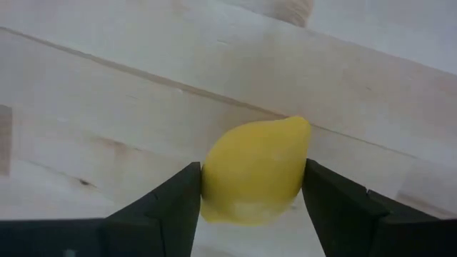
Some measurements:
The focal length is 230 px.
- depth of the yellow lemon seen at (253, 170)
In centimetres, please. Digits only.
= 8.9
